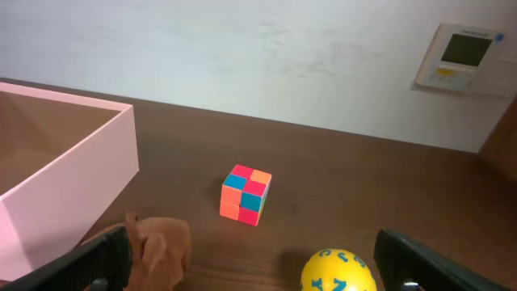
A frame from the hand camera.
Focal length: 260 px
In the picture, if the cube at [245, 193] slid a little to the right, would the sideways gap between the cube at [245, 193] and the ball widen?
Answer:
no
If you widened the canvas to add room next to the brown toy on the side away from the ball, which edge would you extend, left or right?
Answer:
left
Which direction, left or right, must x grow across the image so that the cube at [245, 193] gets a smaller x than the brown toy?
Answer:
left
